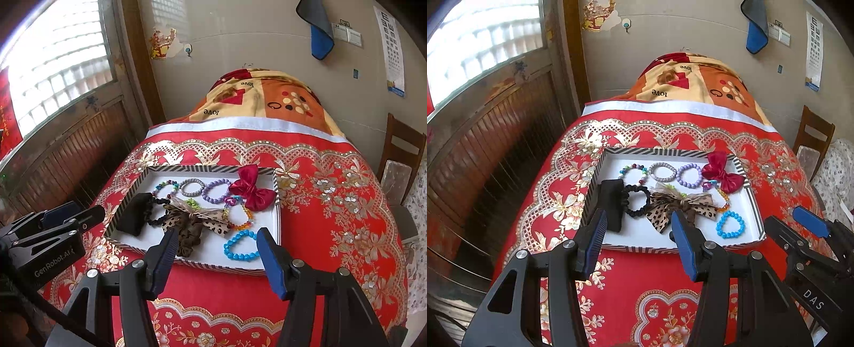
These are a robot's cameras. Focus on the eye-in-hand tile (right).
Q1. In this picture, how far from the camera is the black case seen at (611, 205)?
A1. Approximately 27.3 centimeters.

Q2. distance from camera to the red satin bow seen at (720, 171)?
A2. 34.2 centimeters.

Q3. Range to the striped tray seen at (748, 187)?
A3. Roughly 29.5 centimeters from the viewpoint.

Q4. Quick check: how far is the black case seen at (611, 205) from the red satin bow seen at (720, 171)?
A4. Roughly 25.1 centimeters in a straight line.

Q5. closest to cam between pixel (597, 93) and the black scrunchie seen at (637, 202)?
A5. The black scrunchie seen at (637, 202) is closer.

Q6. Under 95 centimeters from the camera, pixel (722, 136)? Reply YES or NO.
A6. YES.

